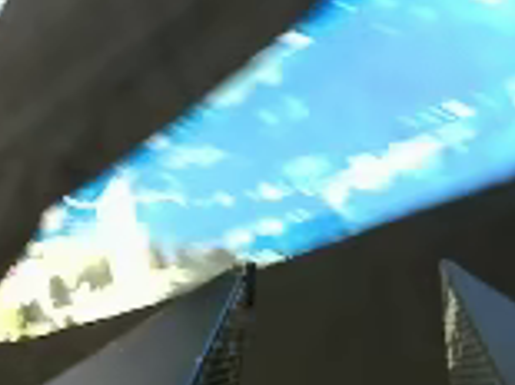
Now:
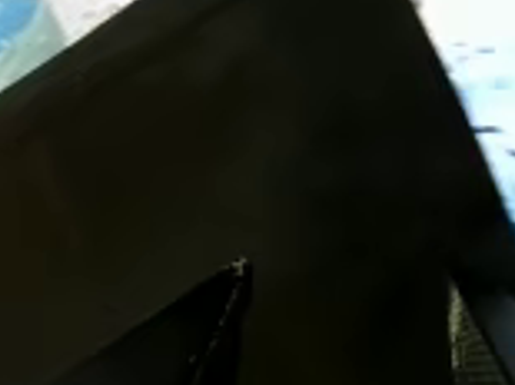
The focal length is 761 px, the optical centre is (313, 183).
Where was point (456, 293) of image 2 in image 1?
on the gripper
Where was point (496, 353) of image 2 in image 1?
on the gripper
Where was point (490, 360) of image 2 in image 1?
on the gripper
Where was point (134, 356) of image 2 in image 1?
on the gripper
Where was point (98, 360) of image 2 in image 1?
on the gripper
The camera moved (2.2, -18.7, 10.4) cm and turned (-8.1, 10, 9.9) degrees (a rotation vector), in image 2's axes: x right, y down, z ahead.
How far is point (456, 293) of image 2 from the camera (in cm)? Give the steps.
Same point in image 1: it moves with the camera, so can't triangulate
Depth ≈ 15.3 cm
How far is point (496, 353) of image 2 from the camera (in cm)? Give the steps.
Same point in image 1: it moves with the camera, so can't triangulate
Depth ≈ 12.8 cm
